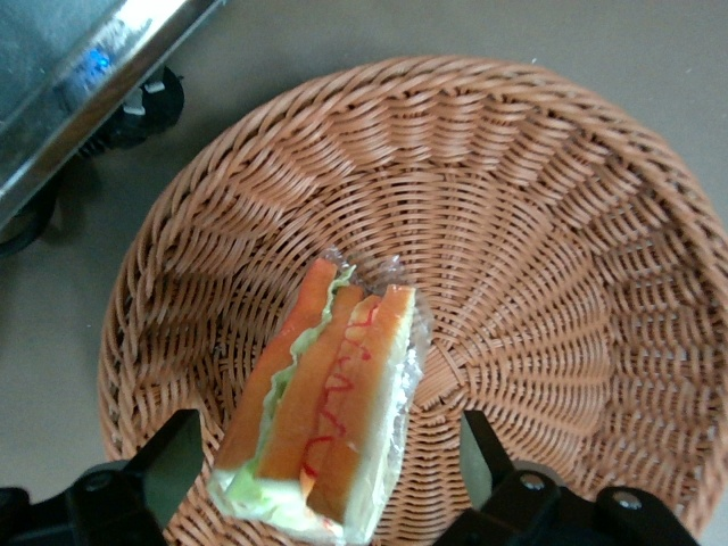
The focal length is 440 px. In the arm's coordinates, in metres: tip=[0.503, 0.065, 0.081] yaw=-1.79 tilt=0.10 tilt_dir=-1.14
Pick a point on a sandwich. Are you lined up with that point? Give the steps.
Sandwich: at (324, 404)
Where the gripper would land: (334, 420)
Offset right in the picture: about -0.003 m
Offset up in the picture: about 0.016 m
Picture right, in the arm's axes = (cos(yaw), sin(yaw)) = (cos(-1.79), sin(-1.79)) = (-0.217, -0.976)
Picture up, in the arm's axes = (-sin(yaw), cos(yaw)) = (0.976, -0.217)
Move = offset right * picture right + offset up * picture up = -0.003 * (-0.217, -0.976) + 0.016 * (0.976, -0.217) = (0.016, -0.001) m
New position = tip + move = (0.503, 0.065) + (0.016, -0.001) = (0.519, 0.064) m
Length of the move = sqrt(0.016^2 + (-0.001)^2) = 0.016 m
Lined up (within 0.02 m)? 0.016 < 0.02, so yes
